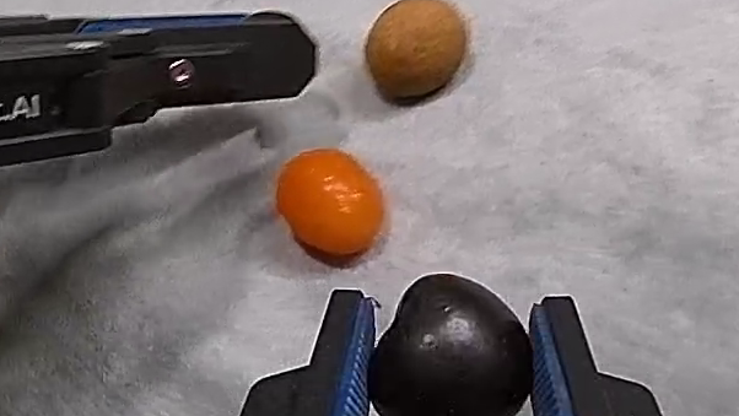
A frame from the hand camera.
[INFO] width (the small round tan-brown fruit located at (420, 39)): 29 mm
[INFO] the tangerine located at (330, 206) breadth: 23 mm
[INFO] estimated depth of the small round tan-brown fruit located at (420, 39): 202 mm
